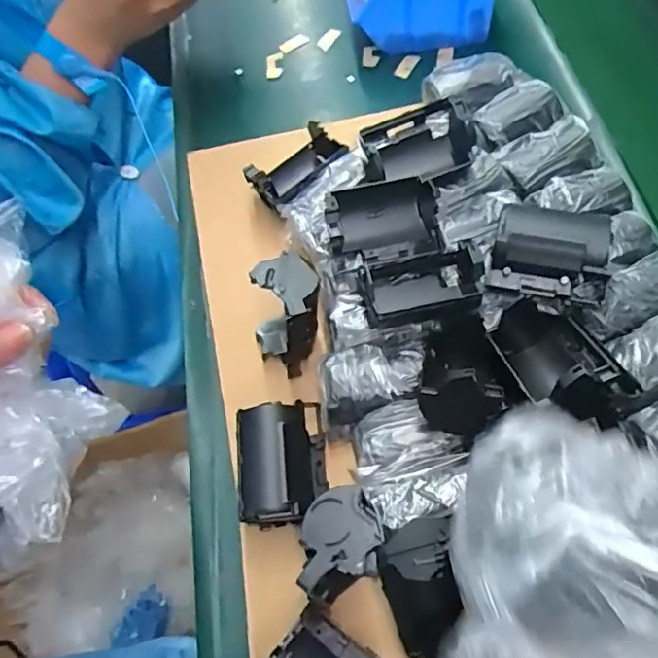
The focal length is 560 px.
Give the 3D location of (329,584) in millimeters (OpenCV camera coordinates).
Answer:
(0, 143, 317)

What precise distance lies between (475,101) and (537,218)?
0.469ft

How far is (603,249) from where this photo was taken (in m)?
0.31

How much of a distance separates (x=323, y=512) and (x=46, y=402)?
14.5 cm

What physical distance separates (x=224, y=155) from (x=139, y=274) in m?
0.24

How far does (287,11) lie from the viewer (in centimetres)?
57.5

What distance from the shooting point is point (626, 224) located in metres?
0.35

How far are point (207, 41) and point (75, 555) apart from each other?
79.5cm

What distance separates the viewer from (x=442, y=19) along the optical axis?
19.36 inches

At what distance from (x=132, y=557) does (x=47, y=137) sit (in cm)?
69.2

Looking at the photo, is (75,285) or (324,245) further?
(75,285)

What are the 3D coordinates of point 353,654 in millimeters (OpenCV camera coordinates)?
(12, 164, 284)

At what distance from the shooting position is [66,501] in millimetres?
274

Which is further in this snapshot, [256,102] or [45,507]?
[256,102]

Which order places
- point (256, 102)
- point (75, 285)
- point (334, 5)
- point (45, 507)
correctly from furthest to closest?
point (75, 285)
point (334, 5)
point (256, 102)
point (45, 507)

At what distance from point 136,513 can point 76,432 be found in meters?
0.74

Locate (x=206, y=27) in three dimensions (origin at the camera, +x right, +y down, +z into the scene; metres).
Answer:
(-0.129, -0.318, 0.588)

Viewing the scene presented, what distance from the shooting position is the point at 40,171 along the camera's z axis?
1.684 ft

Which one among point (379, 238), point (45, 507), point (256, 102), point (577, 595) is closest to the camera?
point (577, 595)

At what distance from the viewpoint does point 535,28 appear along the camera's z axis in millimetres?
472

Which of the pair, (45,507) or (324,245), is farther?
(324,245)

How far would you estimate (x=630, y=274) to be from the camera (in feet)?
1.12

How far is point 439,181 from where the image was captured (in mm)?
375
